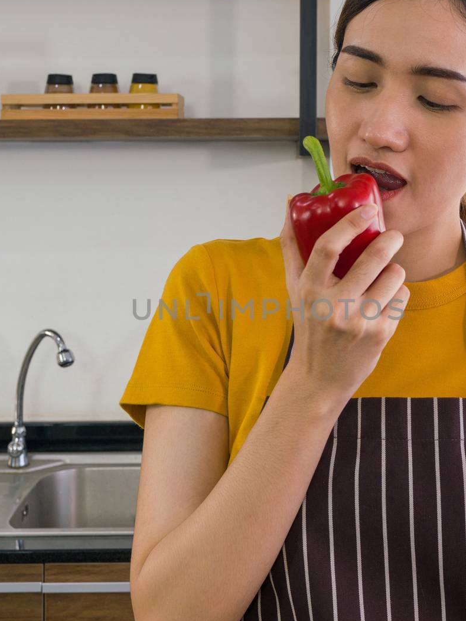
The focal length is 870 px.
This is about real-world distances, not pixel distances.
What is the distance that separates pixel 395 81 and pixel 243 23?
1.50 metres

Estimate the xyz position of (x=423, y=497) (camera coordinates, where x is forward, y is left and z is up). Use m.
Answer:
(0.83, -0.18, -0.18)

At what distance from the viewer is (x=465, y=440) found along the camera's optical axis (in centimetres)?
85

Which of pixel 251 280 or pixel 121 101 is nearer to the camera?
pixel 251 280

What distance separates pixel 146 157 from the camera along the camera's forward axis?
89.1 inches

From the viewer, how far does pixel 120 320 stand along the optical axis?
2308 millimetres

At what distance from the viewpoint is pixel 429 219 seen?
89 cm

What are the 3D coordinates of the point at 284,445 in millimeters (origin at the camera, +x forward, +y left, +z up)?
(745, -45, -116)

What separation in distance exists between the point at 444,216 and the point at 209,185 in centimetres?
137

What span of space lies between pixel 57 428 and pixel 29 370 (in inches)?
6.9

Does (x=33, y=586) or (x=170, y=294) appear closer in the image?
(x=170, y=294)

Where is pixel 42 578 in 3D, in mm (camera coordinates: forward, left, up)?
(1629, 353, -496)

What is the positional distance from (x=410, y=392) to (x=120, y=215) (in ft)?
4.97

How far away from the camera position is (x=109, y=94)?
2.07 meters

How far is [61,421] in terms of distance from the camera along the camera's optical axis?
90.5 inches

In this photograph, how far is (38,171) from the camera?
228cm

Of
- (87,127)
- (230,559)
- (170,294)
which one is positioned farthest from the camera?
(87,127)

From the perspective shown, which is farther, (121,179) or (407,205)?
(121,179)

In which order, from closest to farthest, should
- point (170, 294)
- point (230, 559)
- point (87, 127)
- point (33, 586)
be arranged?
point (230, 559) < point (170, 294) < point (33, 586) < point (87, 127)

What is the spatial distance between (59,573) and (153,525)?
2.98 feet

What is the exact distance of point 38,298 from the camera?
7.57 ft

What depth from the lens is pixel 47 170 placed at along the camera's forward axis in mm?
2274

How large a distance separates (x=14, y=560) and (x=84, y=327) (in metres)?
0.80
